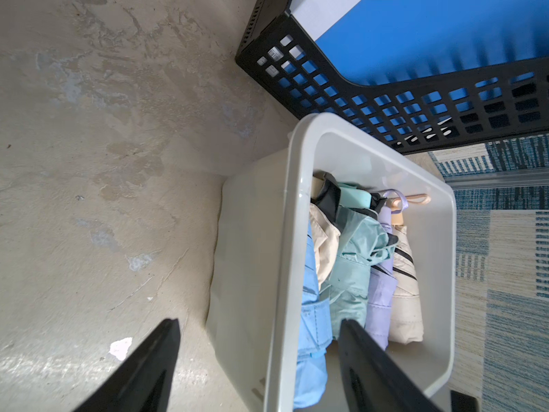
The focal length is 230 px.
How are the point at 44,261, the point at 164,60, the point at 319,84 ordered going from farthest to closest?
the point at 319,84 → the point at 164,60 → the point at 44,261

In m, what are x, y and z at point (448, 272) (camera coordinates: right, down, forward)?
(0.221, 0.078, 0.307)

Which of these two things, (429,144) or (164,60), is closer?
(164,60)

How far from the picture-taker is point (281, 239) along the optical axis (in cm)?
14.0

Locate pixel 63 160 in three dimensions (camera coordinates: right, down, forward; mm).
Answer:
(-166, -34, 170)

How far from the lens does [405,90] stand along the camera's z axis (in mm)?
249

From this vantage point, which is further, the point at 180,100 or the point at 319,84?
the point at 319,84

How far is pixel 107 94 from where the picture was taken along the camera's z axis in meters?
0.19

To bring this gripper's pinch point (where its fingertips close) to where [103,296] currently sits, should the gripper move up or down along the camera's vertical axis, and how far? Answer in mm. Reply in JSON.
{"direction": "down", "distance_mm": 23}

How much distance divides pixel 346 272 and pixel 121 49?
298mm

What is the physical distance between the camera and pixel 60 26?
0.17m

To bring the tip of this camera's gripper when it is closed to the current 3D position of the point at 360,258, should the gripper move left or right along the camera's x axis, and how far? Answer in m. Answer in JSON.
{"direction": "right", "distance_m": 0.095}

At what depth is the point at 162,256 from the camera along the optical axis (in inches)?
8.52

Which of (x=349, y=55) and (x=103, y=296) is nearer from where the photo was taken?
(x=103, y=296)

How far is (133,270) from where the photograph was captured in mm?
201

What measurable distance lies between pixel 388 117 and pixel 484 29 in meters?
0.10

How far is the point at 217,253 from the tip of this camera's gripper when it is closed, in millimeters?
155

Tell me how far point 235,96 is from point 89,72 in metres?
0.14

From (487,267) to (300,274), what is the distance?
780 mm

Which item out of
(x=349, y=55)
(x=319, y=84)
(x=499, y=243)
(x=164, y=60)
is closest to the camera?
(x=164, y=60)

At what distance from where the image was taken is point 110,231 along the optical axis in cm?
19.0

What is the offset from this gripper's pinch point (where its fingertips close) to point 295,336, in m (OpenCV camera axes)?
(0.017, 0.022, 0.038)

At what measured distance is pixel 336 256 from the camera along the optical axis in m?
0.26

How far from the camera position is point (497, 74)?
211 millimetres

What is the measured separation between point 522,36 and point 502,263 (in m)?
0.64

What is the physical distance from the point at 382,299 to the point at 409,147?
20.0 cm

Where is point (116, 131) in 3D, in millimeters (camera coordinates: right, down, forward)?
(-139, -61, 193)
